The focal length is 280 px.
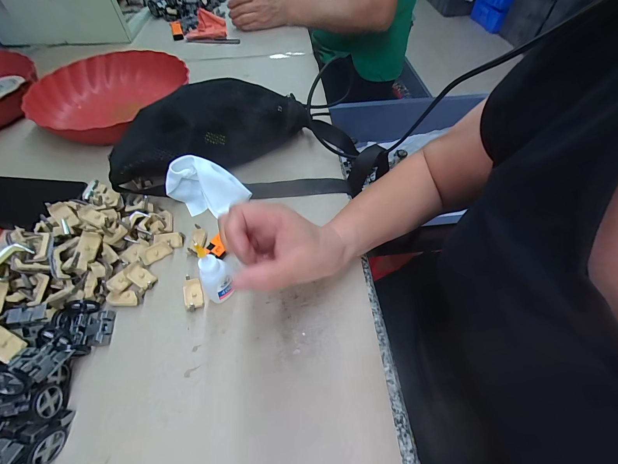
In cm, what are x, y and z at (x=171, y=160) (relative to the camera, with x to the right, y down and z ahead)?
(-16.4, -8.5, 33.2)

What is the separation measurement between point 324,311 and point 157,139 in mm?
284

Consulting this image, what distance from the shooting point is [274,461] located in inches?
8.56

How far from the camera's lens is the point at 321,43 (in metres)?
0.847

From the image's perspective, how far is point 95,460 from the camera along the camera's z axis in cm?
21.9

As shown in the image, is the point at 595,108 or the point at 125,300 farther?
the point at 125,300

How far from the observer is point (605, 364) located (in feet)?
0.438

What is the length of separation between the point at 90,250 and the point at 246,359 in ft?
0.672

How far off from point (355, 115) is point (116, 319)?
28.06 inches

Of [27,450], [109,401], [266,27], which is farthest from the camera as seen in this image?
[266,27]

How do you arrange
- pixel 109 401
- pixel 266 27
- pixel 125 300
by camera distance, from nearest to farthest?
1. pixel 109 401
2. pixel 125 300
3. pixel 266 27

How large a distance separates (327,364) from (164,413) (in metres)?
0.144

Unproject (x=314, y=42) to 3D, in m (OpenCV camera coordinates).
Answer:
(0.017, -0.585, 0.862)

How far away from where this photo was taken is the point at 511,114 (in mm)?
201

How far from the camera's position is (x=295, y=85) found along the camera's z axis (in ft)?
2.176

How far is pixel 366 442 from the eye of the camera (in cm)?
22.4

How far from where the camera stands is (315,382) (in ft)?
0.815

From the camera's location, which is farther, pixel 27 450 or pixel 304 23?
pixel 304 23

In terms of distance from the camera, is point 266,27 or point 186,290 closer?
point 186,290

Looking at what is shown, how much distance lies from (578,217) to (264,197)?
0.999 feet

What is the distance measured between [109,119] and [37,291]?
0.393 m

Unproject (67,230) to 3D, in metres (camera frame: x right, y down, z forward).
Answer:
(-0.262, -0.002, 0.303)

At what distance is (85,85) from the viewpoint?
52.3cm
